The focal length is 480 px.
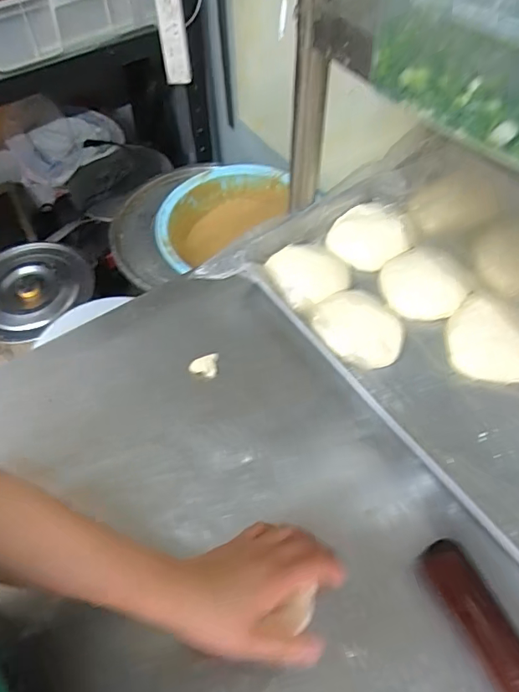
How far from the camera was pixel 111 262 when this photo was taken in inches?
61.45

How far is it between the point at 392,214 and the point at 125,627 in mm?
570

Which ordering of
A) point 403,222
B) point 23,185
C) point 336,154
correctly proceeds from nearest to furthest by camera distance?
point 403,222, point 336,154, point 23,185

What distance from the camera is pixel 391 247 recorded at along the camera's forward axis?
2.165 ft

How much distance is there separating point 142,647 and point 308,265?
442 millimetres

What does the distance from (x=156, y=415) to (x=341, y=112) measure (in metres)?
0.735

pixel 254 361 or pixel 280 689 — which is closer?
pixel 280 689

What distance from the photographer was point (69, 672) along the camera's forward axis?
16.38 inches

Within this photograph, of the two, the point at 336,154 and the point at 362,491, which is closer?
the point at 362,491

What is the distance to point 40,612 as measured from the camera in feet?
1.447

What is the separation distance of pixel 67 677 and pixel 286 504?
239mm

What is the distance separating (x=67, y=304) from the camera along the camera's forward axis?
1.201 meters

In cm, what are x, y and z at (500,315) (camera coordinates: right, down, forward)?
(28.7, -3.6, 57.5)

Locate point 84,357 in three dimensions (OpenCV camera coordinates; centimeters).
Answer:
(-21.7, 1.4, 60.2)

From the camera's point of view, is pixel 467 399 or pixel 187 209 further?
pixel 187 209

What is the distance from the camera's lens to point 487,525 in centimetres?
43.1

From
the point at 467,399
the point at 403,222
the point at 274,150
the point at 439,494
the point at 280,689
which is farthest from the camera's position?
the point at 274,150

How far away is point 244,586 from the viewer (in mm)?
378

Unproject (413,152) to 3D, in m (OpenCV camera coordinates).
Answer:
(0.215, -0.271, 0.675)

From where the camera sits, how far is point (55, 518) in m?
0.330

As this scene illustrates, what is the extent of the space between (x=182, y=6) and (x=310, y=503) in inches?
42.33

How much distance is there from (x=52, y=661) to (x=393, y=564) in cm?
31.3

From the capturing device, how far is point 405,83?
323 mm
